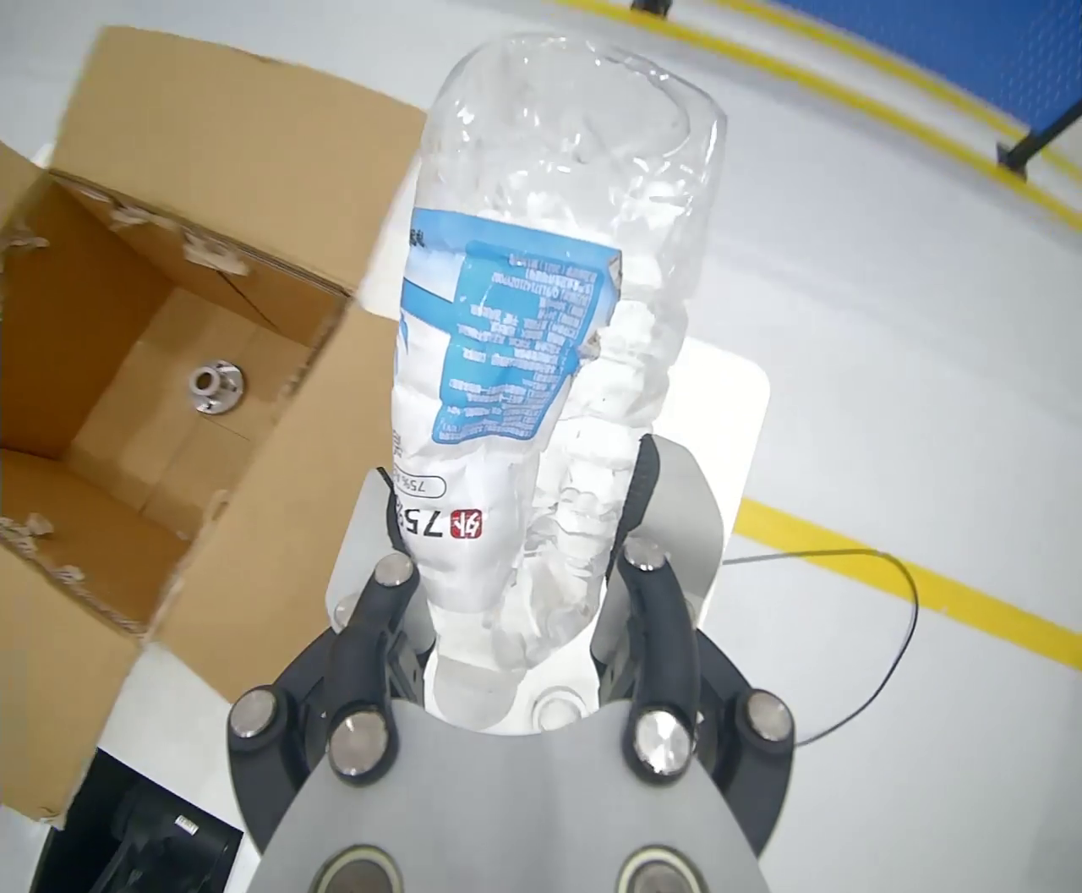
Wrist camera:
How far is the box @ (215, 194) from where the picture was taken?
A: 10.2 inches B: 18.8 inches C: 5.5 inches D: 34.7 inches
-> A: 10.2 inches
How far is the small metal flanged bushing @ (215, 386) from where the picture was taken?
A: 10.1 inches B: 15.5 inches
-> B: 15.5 inches
Determine whether the small metal flanged bushing @ (215, 386) is wider than 1.3 inches.
A: Yes B: No
-> A: Yes
Calculate the distance from the small metal flanged bushing @ (215, 386) to the box @ (215, 194).
A: 7.9 inches B: 14.4 inches
-> A: 7.9 inches
